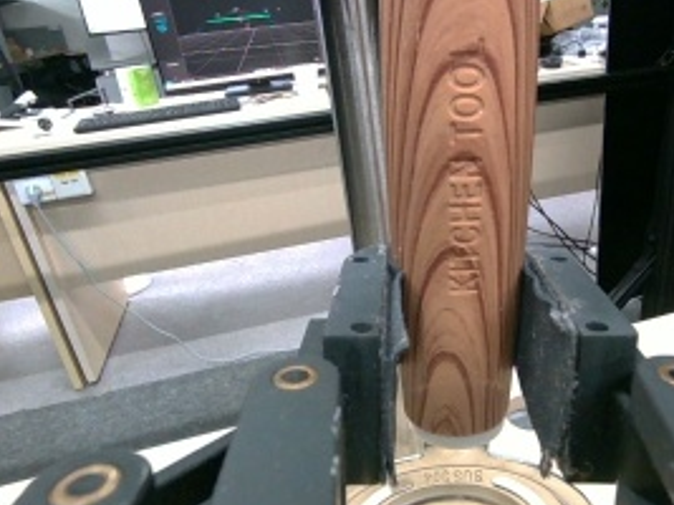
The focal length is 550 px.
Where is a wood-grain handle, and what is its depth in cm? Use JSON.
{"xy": [458, 18], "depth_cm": 8.4}
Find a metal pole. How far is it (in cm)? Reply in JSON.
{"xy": [362, 104], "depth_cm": 14.2}
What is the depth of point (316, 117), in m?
1.158
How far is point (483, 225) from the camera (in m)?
0.092
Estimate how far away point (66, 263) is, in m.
1.468
